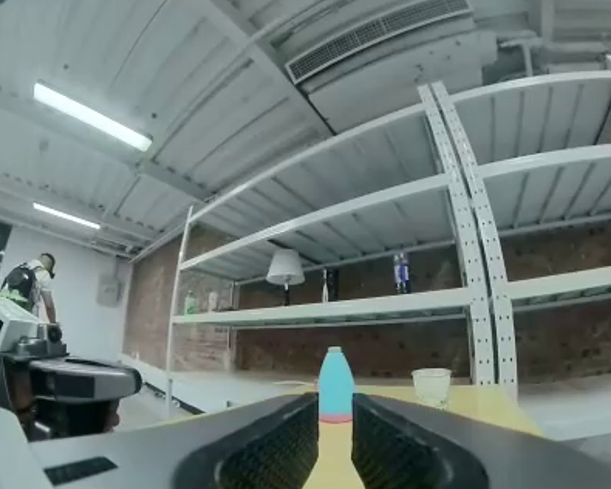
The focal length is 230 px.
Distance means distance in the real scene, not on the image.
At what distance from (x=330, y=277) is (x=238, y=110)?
1945 millimetres

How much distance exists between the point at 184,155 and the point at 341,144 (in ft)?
7.40

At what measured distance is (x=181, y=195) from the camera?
3.27 meters

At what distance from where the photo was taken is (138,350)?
146.57 inches

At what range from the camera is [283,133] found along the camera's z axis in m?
2.37

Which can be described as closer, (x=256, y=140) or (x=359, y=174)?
(x=359, y=174)

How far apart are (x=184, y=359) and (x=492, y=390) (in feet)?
10.17

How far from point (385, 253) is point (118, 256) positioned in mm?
6275

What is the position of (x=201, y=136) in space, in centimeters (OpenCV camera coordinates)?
(-111.9, -116.8, 239.6)

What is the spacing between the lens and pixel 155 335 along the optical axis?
10.837ft

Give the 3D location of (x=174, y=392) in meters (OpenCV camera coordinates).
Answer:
(-1.751, 1.826, 2.485)

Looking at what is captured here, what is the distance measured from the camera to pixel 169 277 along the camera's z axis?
3.48 meters

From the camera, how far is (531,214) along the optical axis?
854 mm

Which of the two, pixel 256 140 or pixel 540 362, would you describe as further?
pixel 256 140

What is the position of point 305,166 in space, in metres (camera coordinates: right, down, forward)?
(-0.005, -0.451, 1.345)

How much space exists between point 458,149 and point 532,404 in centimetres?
97.1

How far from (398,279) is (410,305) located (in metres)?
0.18

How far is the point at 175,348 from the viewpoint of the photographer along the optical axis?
9.083 feet

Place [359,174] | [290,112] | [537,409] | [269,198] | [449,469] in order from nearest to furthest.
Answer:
[449,469] → [537,409] → [359,174] → [269,198] → [290,112]

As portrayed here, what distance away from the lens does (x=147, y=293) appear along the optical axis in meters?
4.00

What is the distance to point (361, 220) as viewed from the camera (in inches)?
43.42

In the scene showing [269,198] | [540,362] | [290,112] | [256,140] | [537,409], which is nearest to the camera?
[537,409]
